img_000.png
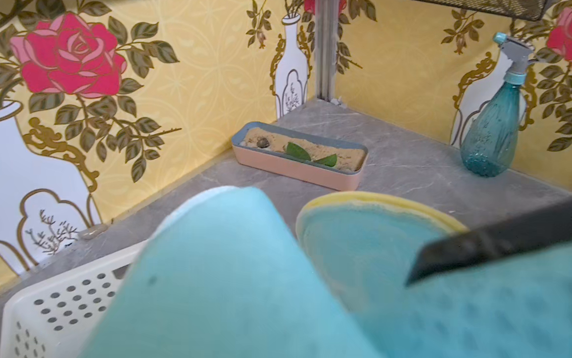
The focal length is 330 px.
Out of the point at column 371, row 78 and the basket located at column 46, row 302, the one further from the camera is the point at column 371, row 78.
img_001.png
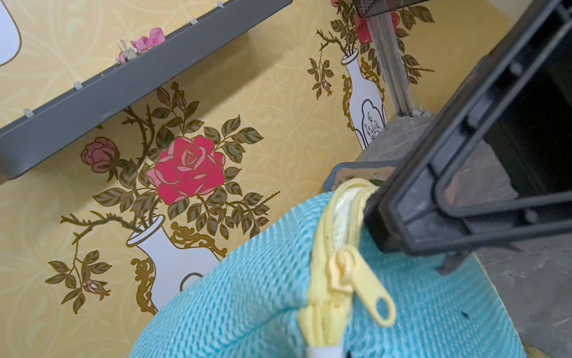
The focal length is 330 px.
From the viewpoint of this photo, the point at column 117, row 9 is 49.9cm away.
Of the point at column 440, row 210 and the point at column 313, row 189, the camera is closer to the point at column 440, row 210.
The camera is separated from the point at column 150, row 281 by 57.5cm.
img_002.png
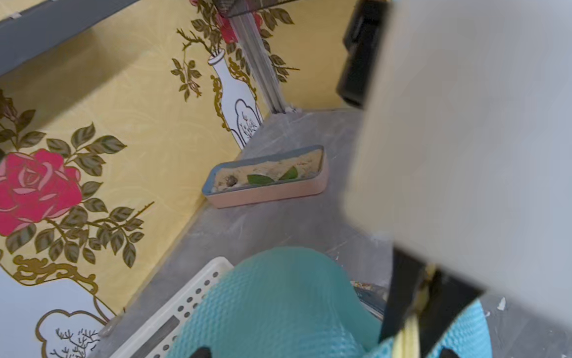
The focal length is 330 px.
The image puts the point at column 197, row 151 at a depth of 76.4cm.
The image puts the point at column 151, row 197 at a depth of 67.7cm.
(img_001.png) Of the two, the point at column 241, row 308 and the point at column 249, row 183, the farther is the point at column 249, row 183.
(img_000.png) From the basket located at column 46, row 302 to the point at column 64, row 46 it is 29.8cm.
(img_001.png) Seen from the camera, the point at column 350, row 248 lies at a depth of 9.8cm.
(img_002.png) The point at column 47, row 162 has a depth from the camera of 53.4cm.
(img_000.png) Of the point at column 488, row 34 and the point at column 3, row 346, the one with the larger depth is the point at column 488, row 34.
